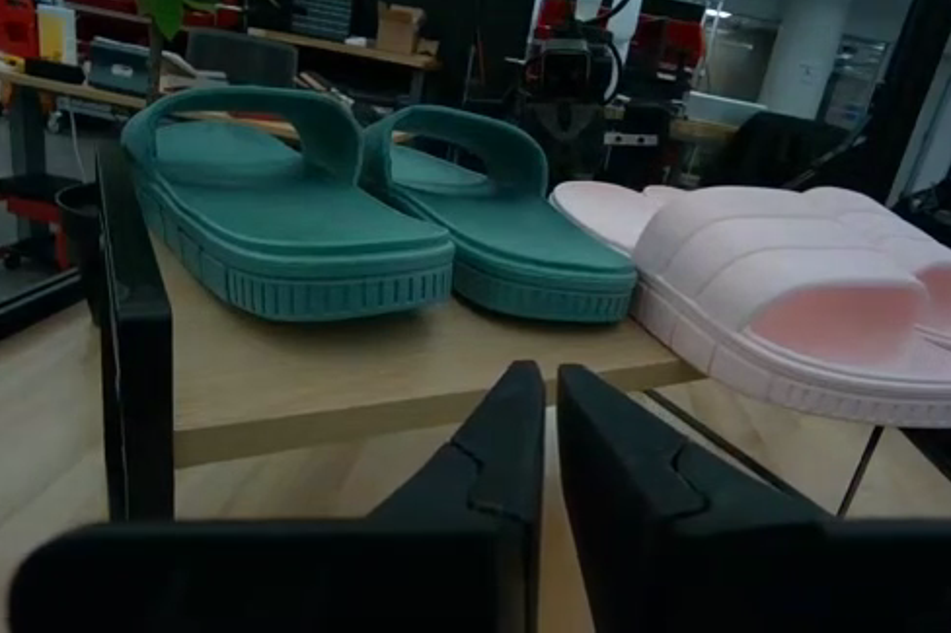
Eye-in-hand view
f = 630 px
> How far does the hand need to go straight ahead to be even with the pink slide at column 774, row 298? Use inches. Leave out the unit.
4.2
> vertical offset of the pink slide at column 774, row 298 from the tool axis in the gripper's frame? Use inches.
down 0.9
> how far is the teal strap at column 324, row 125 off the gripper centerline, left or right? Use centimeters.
left 9.4
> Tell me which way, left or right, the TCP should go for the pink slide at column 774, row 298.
right
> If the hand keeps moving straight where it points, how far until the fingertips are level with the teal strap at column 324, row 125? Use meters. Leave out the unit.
0.227
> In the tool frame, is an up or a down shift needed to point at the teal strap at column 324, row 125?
up
